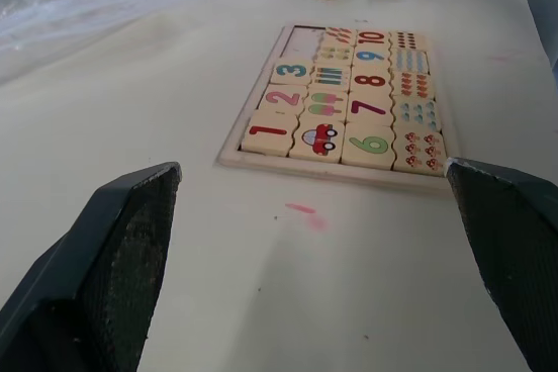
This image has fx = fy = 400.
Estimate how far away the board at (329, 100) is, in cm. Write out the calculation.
True size ≈ 13.1 cm
Edge pixels: (252, 90), (451, 116)
Apparent size = √((451 - 252)² + (116 - 90)²) = 201 px
Depth = focal length × true size / apparent size = 400 × 13.1 / 201 = 26.1 cm
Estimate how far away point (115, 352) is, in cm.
6.4
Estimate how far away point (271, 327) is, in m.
0.148
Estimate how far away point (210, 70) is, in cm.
30.7
